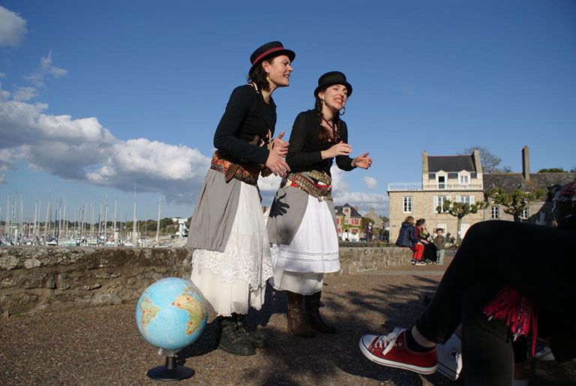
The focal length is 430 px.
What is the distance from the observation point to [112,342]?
3756 mm

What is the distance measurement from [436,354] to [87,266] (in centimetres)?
457

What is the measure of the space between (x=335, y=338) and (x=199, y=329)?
5.52 ft

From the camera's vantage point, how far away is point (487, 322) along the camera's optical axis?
1.71m

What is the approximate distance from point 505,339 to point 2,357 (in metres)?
3.41

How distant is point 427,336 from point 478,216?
6968 cm

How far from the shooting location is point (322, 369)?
119 inches

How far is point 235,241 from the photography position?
11.1ft

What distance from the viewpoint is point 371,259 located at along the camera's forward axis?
45.6ft

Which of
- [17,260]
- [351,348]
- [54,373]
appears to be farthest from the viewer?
[17,260]

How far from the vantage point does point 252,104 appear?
356 cm

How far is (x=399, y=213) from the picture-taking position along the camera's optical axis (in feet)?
223

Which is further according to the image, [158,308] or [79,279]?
[79,279]

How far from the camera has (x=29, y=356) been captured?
10.7ft

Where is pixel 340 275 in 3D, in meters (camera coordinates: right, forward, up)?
(1.33, 10.90, -2.11)

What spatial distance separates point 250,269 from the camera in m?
3.34

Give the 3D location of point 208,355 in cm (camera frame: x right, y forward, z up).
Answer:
(-63, 335, -127)

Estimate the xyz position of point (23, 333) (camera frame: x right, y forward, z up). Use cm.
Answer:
(-246, 398, -131)

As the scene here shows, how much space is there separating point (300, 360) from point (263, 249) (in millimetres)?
921

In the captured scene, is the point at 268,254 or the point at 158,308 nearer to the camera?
the point at 158,308

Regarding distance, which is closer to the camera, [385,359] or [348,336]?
[385,359]

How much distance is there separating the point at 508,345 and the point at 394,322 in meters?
3.22

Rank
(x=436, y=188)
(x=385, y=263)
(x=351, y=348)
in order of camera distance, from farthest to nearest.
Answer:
1. (x=436, y=188)
2. (x=385, y=263)
3. (x=351, y=348)
